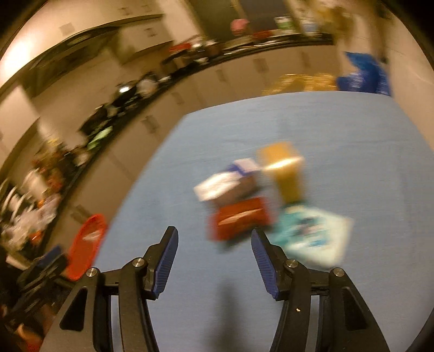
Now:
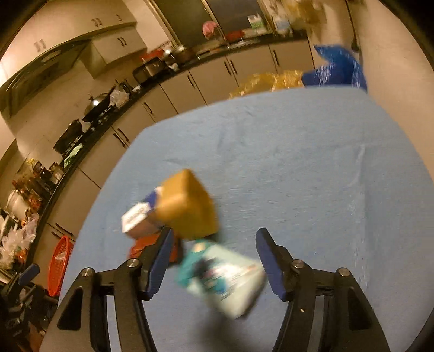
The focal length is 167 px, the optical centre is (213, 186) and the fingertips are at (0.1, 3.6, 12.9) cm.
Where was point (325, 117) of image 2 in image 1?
[362, 117]
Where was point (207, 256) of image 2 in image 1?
[306, 216]
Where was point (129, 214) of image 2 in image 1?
[206, 184]
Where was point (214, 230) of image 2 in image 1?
[299, 198]
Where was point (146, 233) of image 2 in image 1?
[231, 202]
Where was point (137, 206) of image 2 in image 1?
[217, 176]
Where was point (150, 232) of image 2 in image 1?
[236, 201]
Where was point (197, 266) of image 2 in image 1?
[296, 224]
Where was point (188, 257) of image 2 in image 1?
[281, 219]
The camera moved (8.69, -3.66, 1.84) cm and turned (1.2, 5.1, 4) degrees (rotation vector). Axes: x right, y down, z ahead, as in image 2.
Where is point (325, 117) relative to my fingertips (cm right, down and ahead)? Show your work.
Same point in image 1: (362, 117)
Lens distortion: too large to triangulate
Estimated depth: about 22.5 cm
Right of the camera: about 19.6 cm
Down from the camera: about -12.3 cm
From the fingertips = (right, down, depth) - fingertips = (19.6, -12.3, 22.5) - (0.1, 3.6, 12.9) = (19.5, -15.9, 9.6) cm
Would closing now pinch that exact spot? no
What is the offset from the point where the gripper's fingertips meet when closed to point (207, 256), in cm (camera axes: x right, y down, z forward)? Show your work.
Same point in image 1: (306, 216)
Lens distortion: too large to triangulate
Estimated depth: about 14.5 cm
Right of the camera: about -0.6 cm
Down from the camera: about 6.5 cm
From the fingertips = (right, down, depth) - fingertips = (-0.6, 6.5, 14.5) - (0.1, 3.6, 12.9) = (-0.7, 2.9, 1.6) cm
Would closing now pinch that exact spot? no
